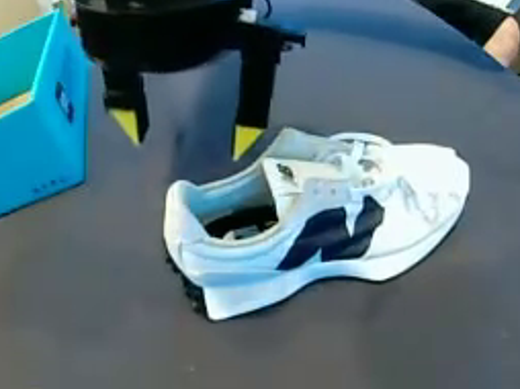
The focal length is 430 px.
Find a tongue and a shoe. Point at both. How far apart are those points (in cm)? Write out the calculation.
Tongue: at (285, 177), depth ≈ 32.4 cm
Shoe: at (359, 207), depth ≈ 32.7 cm
Offset across the image ≈ 6.5 cm
Depth offset = 32.7 - 32.4 = 0.3 cm
Straight-line distance = sqrt(offset across the image^2 + depth offset^2) = sqrt(6.5^2 + 0.3^2) = 6.5 cm
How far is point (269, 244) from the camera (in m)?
0.324
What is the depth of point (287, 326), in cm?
36.3
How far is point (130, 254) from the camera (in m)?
0.460
